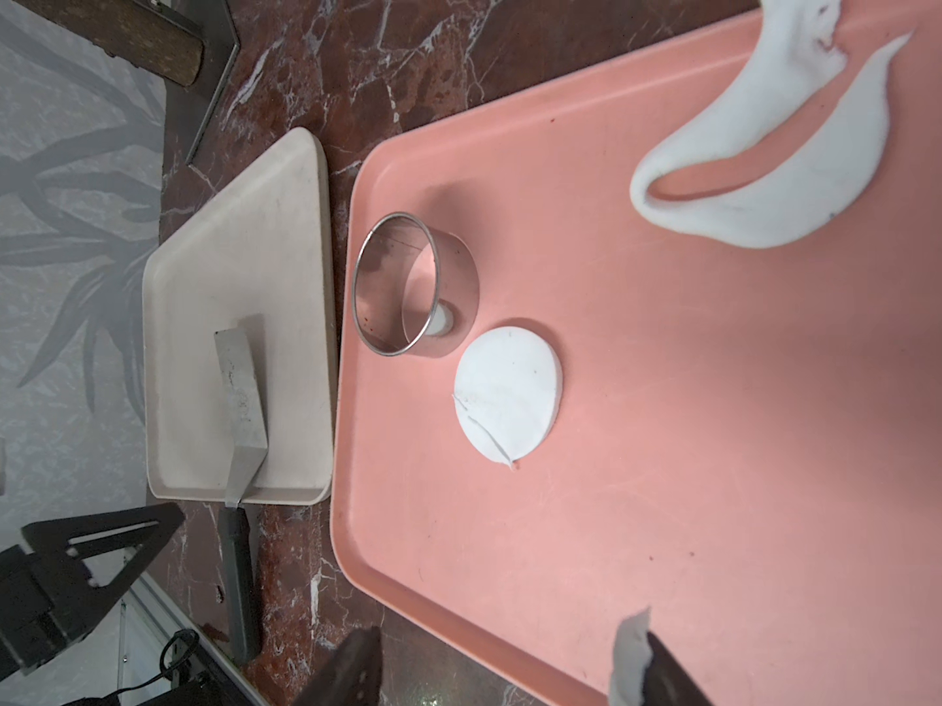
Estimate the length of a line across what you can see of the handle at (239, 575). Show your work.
True span ≈ 12.7 cm
Edges: (232, 507), (248, 660)
Span in the image = √((248 − 232)² + (660 − 507)²) = 154 px
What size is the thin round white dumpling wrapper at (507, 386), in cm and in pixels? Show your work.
True span ≈ 6.7 cm
Edges: (490, 459), (522, 328)
Span in the image = √((522 − 490)² + (459 − 328)²) = 135 px
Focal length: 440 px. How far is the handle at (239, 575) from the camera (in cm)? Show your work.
Depth = focal length × true span / span in the image = 440 × 12.7 / 154 = 36.3 cm
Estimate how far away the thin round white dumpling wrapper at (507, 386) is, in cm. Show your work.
Depth = focal length × true span / span in the image = 440 × 6.7 / 135 = 21.8 cm
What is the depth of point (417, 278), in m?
0.275
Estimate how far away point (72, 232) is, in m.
0.542
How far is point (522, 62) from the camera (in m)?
0.234
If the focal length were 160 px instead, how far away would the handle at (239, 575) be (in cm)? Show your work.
Depth = focal length × true span / span in the image = 160 × 12.7 / 154 = 13.2 cm
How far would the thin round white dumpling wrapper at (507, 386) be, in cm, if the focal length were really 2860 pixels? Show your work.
Depth = focal length × true span / span in the image = 2860 × 6.7 / 135 = 141.9 cm
